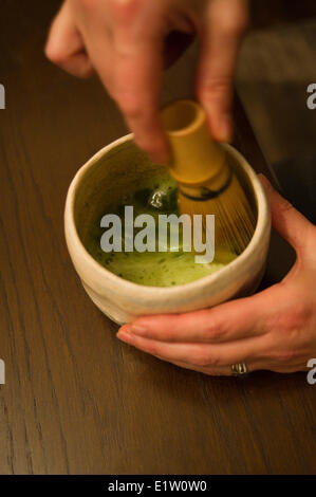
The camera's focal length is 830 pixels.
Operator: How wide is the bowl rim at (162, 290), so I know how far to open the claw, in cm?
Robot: 11.7 centimeters
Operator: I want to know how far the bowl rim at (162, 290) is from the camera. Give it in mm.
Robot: 477 millimeters
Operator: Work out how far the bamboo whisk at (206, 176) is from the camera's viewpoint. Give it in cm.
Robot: 48.5 centimeters
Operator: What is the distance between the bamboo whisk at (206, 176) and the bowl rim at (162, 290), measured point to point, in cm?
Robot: 7.1 centimeters
